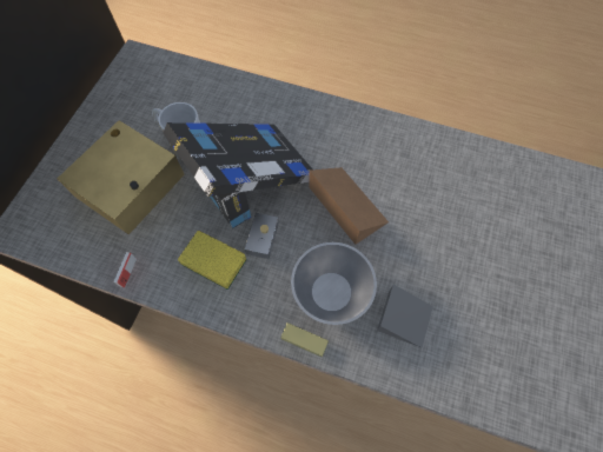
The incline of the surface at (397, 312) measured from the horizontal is 26°.
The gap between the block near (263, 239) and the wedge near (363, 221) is 9.0 centimeters.
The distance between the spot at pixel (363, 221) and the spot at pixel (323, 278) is 12.2 centimeters.
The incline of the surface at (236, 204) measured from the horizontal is 90°.
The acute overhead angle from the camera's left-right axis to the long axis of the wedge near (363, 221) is 55°.
